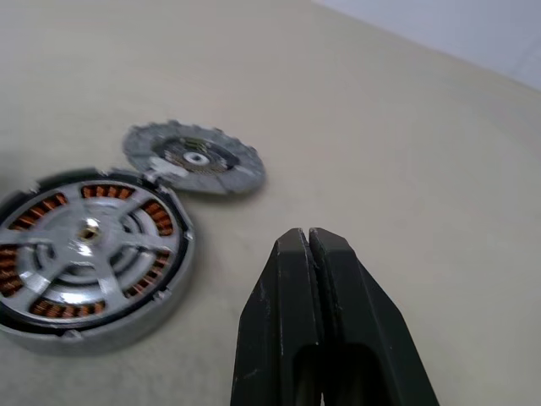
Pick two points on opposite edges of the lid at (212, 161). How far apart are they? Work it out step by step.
Physical span ≈ 8.9 cm
Edges: (124, 145), (263, 171)
Apparent span = sqrt((263 - 124)^2 + (171 - 145)^2) = 141 px
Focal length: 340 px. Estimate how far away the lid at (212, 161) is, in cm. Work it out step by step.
Distance from the camera = focal length * physical span / apparent span = 340 * 8.9 / 141 = 21.5 cm
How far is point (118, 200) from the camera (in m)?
0.170
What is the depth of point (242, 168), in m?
0.221
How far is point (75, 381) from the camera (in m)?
0.132
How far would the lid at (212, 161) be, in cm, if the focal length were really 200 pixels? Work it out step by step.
Distance from the camera = focal length * physical span / apparent span = 200 * 8.9 / 141 = 12.6 cm
